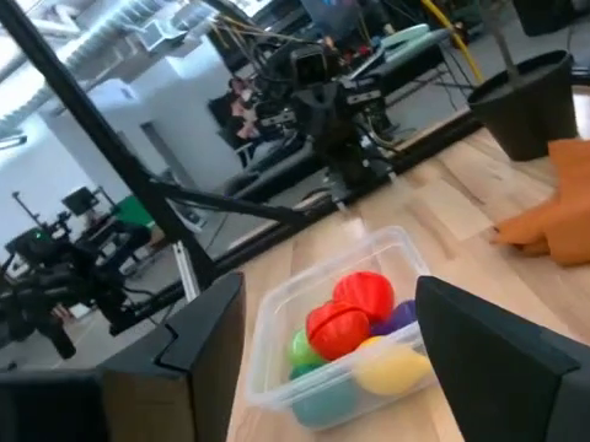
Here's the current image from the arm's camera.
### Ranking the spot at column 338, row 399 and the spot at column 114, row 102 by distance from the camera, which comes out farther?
spot at column 114, row 102

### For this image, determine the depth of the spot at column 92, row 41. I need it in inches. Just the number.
181.2

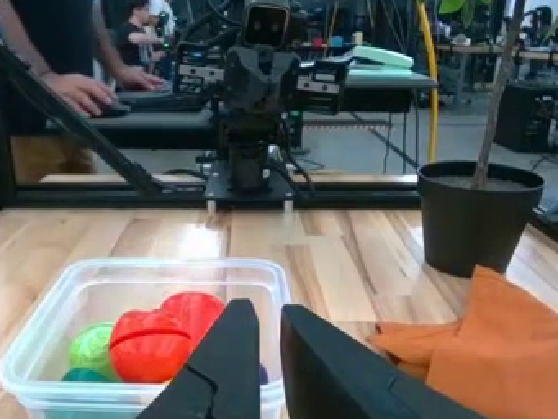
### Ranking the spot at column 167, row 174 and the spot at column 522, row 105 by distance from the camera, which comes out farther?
spot at column 522, row 105

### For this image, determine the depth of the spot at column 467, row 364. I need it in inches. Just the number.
14.7

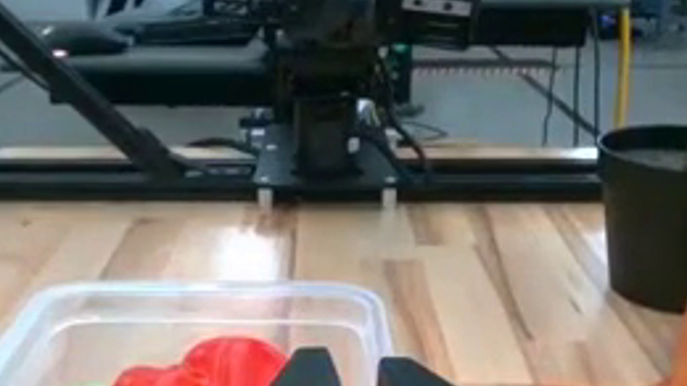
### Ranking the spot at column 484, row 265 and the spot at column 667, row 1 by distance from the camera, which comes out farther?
spot at column 667, row 1

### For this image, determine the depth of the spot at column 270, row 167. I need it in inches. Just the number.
30.5

